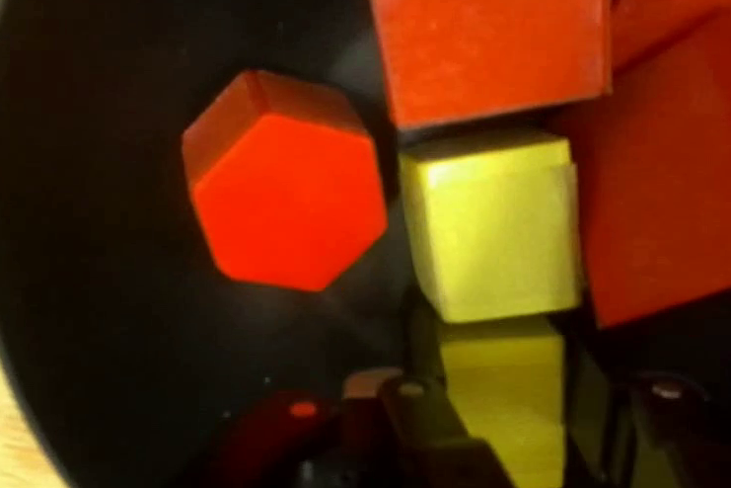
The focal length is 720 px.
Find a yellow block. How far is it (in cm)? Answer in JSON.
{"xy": [488, 183], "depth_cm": 14.1}
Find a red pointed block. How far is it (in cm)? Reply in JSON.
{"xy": [716, 165], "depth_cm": 12.5}
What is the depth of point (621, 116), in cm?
14.0
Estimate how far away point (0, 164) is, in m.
0.113
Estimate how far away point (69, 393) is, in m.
0.138
